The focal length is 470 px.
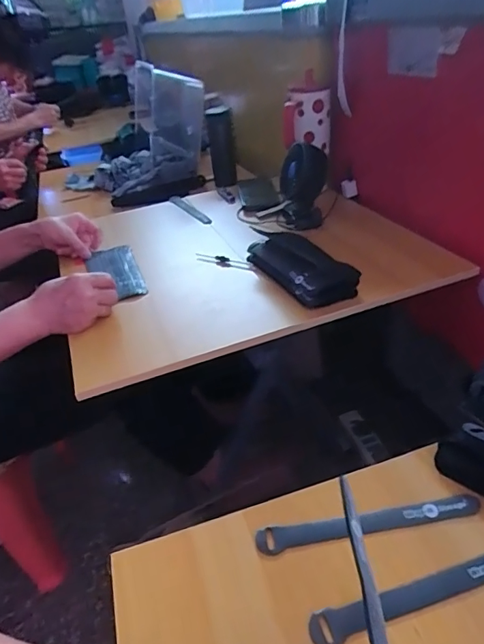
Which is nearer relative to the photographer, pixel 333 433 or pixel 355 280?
pixel 355 280

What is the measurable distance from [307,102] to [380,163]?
0.249 meters

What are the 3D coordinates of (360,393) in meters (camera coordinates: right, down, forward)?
(0.297, 0.181, 1.179)

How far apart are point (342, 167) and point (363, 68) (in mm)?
222

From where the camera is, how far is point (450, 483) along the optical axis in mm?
453

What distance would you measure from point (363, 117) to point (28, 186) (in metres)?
1.288

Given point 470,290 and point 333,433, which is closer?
point 470,290

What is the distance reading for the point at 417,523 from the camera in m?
0.419

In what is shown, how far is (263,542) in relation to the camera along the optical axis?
0.417m

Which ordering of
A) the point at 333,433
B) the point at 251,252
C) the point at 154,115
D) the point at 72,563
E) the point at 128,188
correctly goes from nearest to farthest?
the point at 251,252
the point at 72,563
the point at 333,433
the point at 128,188
the point at 154,115

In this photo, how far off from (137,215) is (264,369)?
59.8 cm

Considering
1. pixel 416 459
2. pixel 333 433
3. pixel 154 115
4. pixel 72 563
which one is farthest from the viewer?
pixel 154 115

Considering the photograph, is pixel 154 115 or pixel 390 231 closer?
pixel 390 231

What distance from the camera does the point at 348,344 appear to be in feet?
3.800

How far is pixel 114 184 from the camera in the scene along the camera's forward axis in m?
1.602

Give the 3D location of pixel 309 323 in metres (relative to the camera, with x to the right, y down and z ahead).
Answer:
(0.092, 0.002, 0.644)

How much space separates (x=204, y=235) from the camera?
3.492 ft

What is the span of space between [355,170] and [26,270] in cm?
74.5

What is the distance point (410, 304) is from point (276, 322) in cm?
58.1

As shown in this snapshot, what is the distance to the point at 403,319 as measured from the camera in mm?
1113

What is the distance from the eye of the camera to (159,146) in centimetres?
161.2

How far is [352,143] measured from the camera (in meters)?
1.084

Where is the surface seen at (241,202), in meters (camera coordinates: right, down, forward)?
(-0.001, -0.276, 1.081)
